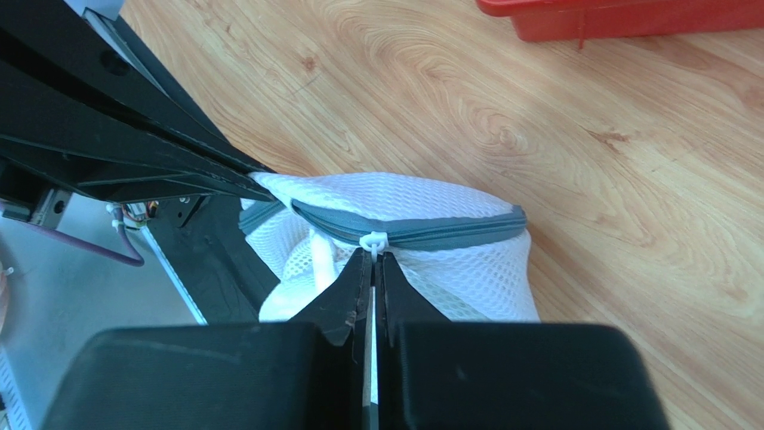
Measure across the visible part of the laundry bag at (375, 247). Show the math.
Actual size ≈ 13.2 cm
Edges: (252, 247), (529, 247)
Size in pixels = 529 - 252 = 277 px
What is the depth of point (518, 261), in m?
0.163
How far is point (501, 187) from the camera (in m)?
0.274
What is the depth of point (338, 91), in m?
0.347
